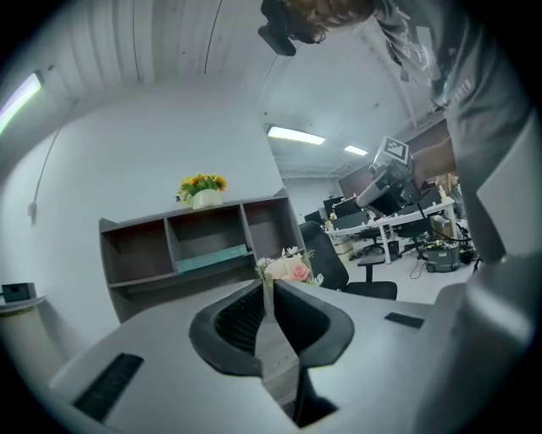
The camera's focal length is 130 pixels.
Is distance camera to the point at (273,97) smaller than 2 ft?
nope
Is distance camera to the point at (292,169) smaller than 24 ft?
yep
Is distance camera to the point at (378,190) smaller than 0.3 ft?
nope
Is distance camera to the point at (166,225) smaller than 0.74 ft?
nope
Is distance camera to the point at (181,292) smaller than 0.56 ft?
nope
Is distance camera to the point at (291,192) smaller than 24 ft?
yep
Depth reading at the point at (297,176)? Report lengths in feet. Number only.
12
